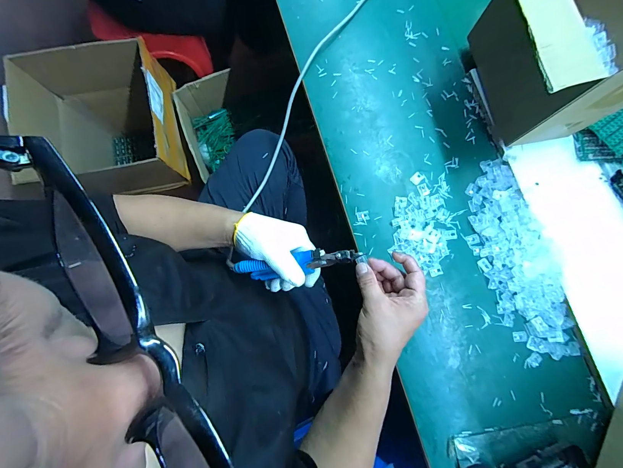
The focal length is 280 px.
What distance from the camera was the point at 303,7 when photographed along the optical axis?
1.816ft

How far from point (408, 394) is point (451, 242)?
25.8 cm

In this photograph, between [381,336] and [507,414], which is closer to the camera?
[381,336]

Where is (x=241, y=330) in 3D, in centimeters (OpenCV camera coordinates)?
(-8.7, 12.0, 35.3)

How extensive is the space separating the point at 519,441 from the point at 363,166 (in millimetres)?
504

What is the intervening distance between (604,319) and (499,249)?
21.7 centimetres

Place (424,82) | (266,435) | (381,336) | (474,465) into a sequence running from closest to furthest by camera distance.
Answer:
(266,435), (381,336), (474,465), (424,82)

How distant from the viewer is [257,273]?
0.45 m

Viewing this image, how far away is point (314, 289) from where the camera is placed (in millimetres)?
597

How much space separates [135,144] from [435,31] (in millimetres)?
1108

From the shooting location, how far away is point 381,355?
34.0 centimetres

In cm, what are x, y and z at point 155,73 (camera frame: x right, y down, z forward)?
(-43.8, -45.1, 80.0)

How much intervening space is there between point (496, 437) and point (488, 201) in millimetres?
377

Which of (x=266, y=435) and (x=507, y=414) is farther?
(x=507, y=414)

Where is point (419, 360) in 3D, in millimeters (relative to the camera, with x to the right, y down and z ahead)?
(176, 205, 461)

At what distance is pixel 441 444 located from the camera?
446 millimetres

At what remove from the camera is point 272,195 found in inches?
23.35

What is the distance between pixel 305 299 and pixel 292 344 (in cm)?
16.9

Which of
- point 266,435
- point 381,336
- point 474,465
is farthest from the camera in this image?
point 474,465

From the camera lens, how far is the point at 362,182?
502mm

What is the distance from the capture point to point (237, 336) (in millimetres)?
342

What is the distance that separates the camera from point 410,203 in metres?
0.50
